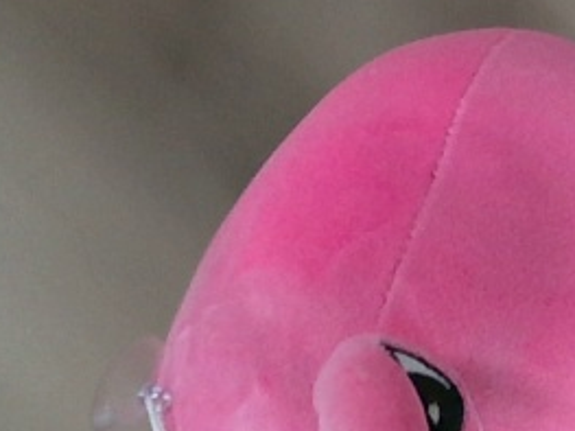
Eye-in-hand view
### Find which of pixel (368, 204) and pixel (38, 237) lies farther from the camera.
Pixel (38, 237)

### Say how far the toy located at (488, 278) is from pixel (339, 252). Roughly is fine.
Approx. 3 cm

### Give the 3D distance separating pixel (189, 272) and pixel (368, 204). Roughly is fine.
Approx. 35 cm

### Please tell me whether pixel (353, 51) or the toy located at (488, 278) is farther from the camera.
Pixel (353, 51)

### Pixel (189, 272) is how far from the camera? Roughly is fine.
Approx. 54 cm

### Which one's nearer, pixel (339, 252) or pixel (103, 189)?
Pixel (339, 252)

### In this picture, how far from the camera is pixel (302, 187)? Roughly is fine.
Approx. 21 cm

